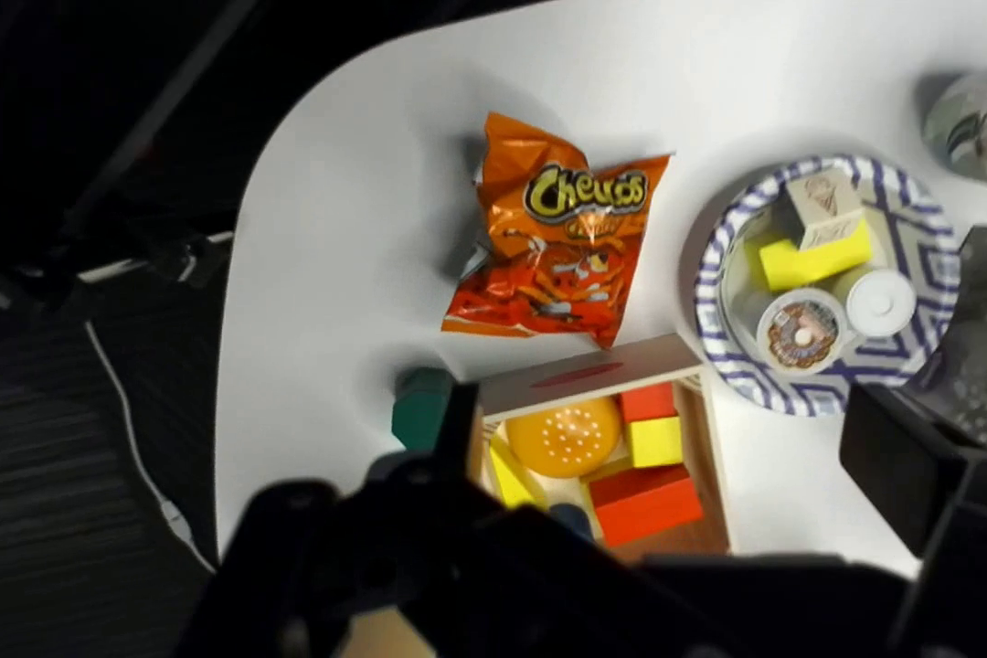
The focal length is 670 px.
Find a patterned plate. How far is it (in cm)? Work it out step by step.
Position in the image: (927, 283)
Opposite edges: (692, 298), (959, 273)
Size in the image = √((959 - 692)² + (298 - 273)²) = 268 px
Physical size ≈ 16.0 cm
Distance = focal length · physical size / size in the image = 670 · 16.0 / 268 = 40.0 cm
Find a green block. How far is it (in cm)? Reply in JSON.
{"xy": [420, 407], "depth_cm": 38.3}
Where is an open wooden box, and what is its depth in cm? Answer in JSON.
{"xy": [585, 374], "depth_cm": 38.7}
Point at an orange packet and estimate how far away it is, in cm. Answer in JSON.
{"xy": [566, 238], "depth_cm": 35.7}
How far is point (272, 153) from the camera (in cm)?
37.2
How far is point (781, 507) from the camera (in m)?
0.455
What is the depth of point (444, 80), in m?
0.369
